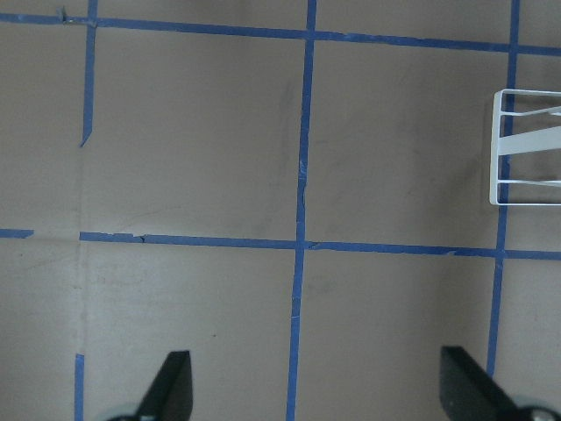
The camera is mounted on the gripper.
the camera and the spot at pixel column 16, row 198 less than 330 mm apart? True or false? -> false
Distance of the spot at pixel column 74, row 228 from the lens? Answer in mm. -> approximately 460 mm
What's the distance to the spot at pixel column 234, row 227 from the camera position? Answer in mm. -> approximately 467 mm
